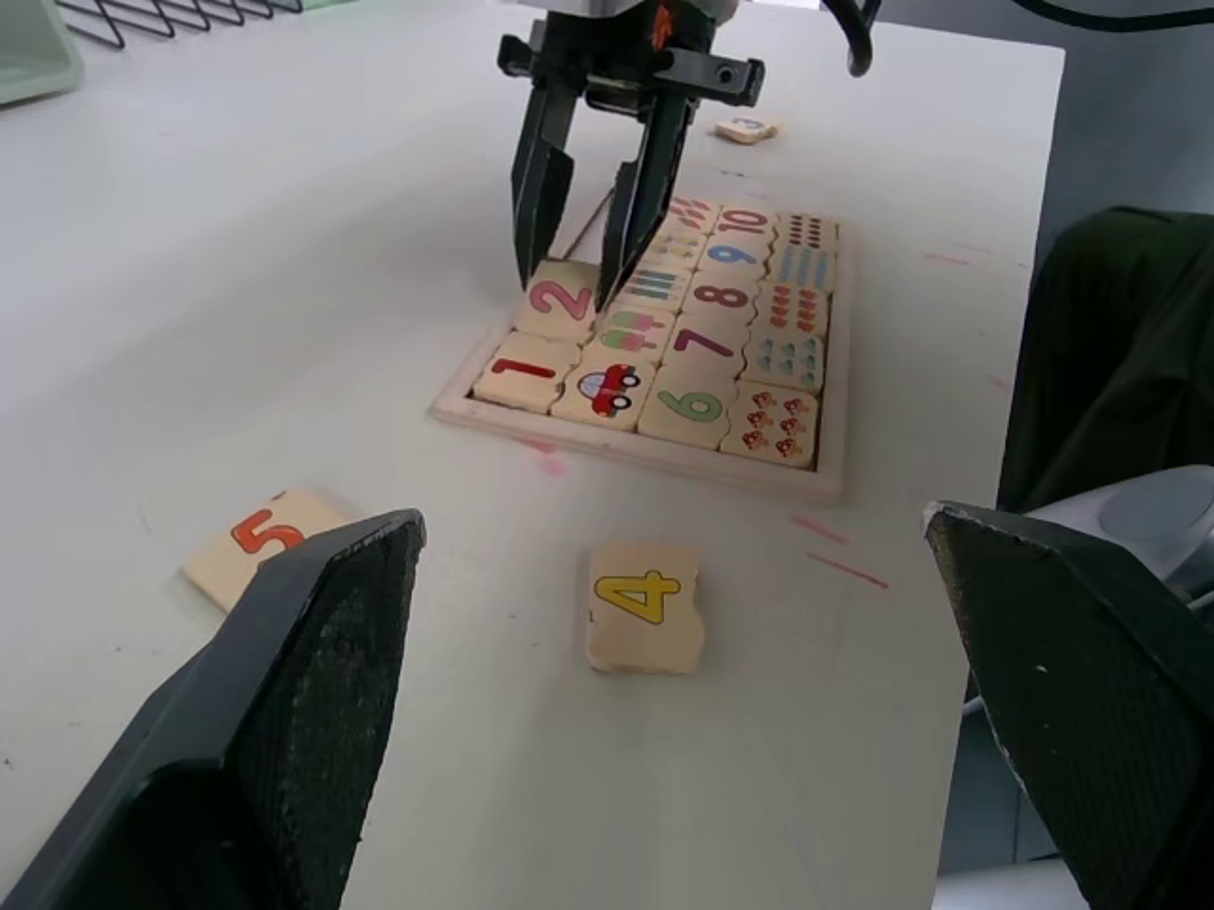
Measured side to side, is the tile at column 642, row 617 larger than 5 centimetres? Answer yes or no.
No
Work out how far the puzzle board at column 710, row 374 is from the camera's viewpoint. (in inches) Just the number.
10.3
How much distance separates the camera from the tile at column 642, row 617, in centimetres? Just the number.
18.3
